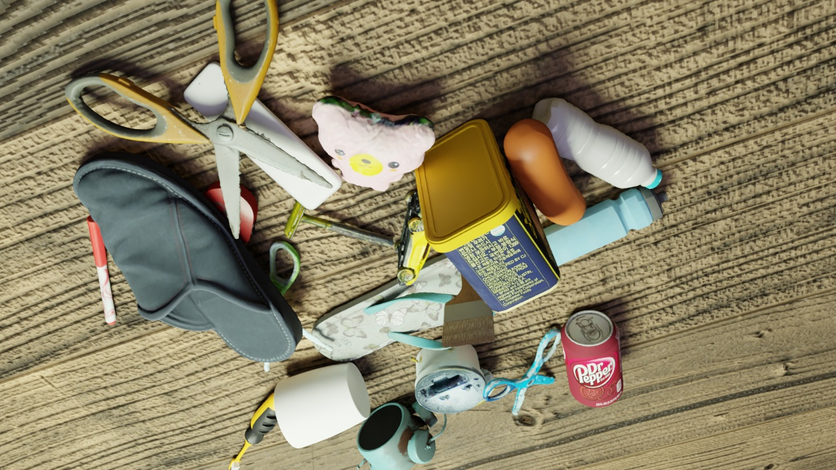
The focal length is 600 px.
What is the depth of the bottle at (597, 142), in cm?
53.2
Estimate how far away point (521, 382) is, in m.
0.707
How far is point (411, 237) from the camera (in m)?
0.564
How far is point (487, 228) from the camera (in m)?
0.478
